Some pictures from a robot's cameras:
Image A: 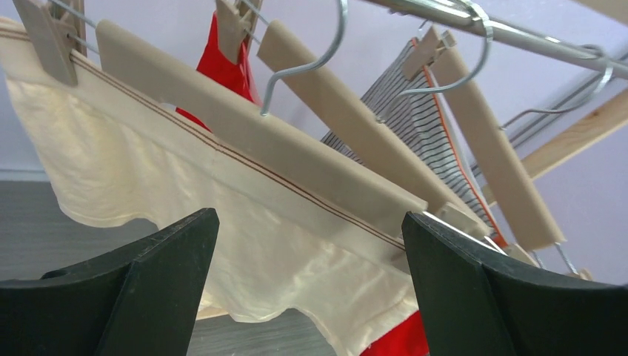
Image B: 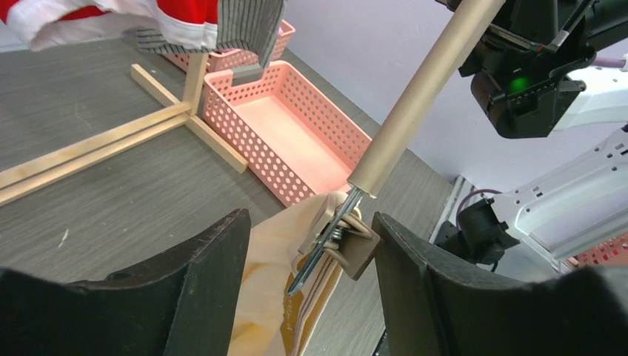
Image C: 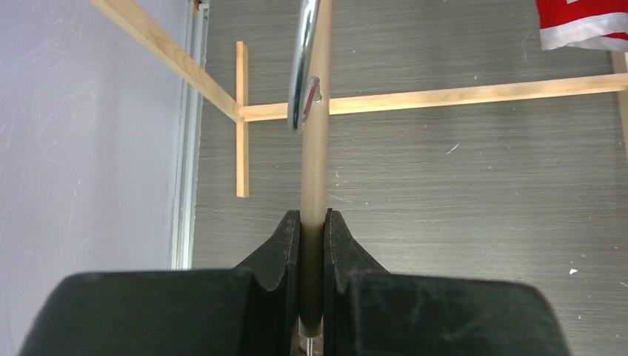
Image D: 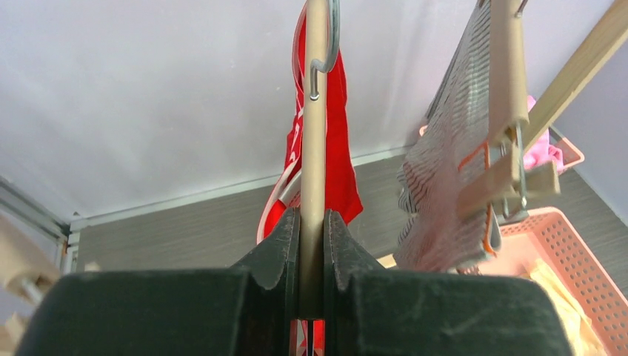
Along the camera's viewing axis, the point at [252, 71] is 51cm out.
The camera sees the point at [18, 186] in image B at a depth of 36cm.
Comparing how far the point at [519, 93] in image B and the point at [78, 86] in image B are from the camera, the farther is the point at [78, 86] in image B.
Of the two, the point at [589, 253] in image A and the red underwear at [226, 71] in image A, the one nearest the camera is the red underwear at [226, 71] in image A.
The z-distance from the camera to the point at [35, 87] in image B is 47cm.
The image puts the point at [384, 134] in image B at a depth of 12cm.
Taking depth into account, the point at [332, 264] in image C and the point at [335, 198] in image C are 44cm apart.
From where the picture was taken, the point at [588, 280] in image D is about 56cm away.
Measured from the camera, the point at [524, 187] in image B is 47cm away.
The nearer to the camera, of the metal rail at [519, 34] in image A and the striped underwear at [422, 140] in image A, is the metal rail.
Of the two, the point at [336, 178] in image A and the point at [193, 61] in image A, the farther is the point at [193, 61] in image A.
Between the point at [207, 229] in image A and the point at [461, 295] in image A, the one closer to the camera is the point at [461, 295] in image A.
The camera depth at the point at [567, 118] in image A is 74cm.
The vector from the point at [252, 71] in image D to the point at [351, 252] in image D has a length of 47cm.
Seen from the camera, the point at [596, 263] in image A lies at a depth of 68cm.
